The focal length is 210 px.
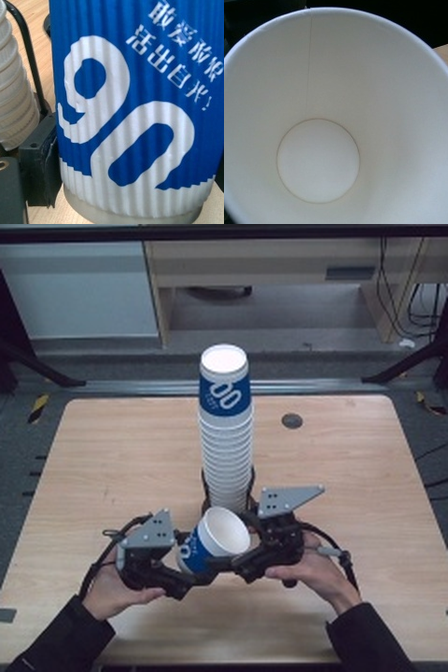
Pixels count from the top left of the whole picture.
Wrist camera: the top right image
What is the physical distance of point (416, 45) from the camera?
3.02 inches

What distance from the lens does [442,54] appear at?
0.481m

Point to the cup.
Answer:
[341,122]

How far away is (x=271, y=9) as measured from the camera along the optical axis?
0.425 ft

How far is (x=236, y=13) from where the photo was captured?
11.9 cm
